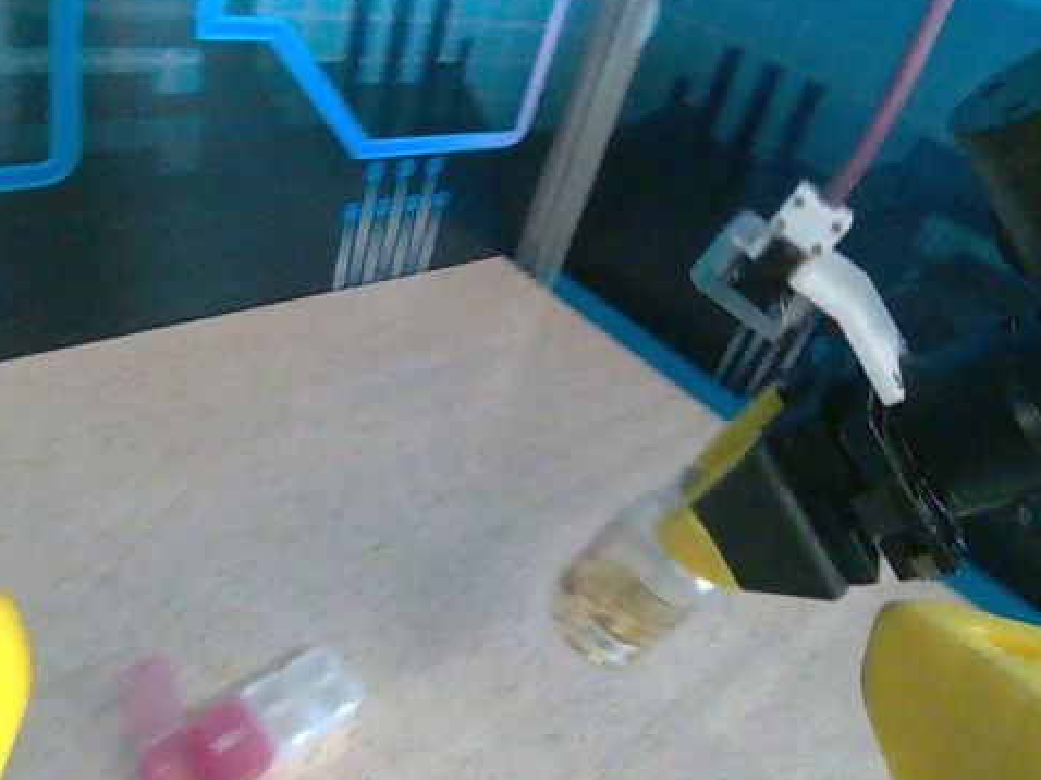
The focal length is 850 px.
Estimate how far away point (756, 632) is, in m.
0.594
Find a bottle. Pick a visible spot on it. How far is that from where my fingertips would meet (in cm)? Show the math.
Where the fingertips would meet: pixel (442, 643), depth: about 9.3 cm
Bottle: pixel (197, 757), depth: about 41.0 cm
Ahead = object depth - fingertip depth = 41.0 - 9.3 = 31.7 cm
Right of the fingertips: about -11.5 cm
Down from the fingertips: about 17.3 cm
Straight-line distance = sqrt(ahead^2 + right^2 + down^2) = sqrt(31.7^2 + (-11.5)^2 + 17.3^2) = 37.9 cm
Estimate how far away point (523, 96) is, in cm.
86.1
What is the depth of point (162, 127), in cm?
62.5
